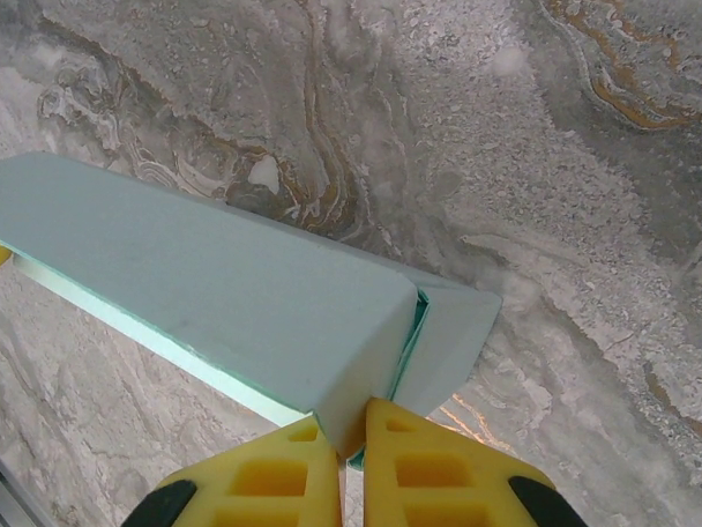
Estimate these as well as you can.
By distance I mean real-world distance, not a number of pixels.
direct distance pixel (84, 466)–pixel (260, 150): 10 in
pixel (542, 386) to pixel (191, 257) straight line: 6 in
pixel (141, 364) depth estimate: 11 in
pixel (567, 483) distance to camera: 7 in
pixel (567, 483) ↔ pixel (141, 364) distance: 10 in
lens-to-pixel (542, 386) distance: 7 in
